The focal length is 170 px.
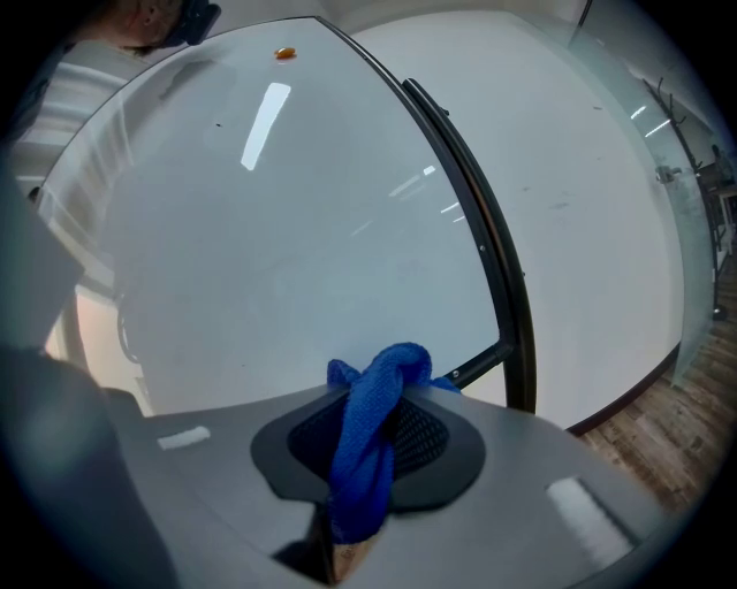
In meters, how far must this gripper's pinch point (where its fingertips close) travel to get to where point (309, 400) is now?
0.040

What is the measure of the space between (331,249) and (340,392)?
3.47 inches

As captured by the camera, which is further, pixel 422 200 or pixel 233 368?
pixel 422 200

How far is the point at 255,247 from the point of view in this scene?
10.4 cm

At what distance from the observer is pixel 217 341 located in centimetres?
9.5

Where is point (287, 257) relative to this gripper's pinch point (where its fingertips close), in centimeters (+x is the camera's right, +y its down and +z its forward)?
(-4.5, -7.7, 0.2)

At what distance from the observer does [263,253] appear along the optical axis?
105mm

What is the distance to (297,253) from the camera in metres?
0.110

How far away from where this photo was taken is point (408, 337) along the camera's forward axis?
0.119m

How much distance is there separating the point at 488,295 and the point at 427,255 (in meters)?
0.068

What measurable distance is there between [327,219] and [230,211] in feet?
0.243

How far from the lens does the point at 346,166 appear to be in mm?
122

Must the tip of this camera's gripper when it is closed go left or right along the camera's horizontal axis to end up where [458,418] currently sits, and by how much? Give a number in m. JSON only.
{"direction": "right", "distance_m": 0.044}

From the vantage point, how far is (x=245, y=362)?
97mm

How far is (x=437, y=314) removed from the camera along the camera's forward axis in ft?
0.408

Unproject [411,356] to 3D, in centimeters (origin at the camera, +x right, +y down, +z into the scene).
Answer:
(2.5, 3.4, 8.9)

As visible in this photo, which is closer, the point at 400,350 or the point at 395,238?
the point at 400,350

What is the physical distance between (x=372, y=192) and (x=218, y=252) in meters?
0.122

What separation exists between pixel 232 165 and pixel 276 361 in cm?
16.1

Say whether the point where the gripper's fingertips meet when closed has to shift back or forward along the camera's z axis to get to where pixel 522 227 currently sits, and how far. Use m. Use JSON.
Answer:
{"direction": "forward", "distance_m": 0.039}

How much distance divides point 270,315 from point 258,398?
0.191 ft

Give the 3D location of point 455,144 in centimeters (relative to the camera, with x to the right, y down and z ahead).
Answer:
(9.1, -15.2, 13.3)

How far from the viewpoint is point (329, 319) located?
0.111 m

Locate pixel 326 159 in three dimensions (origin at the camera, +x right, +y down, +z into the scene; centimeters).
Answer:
(-3.2, -10.9, 11.9)
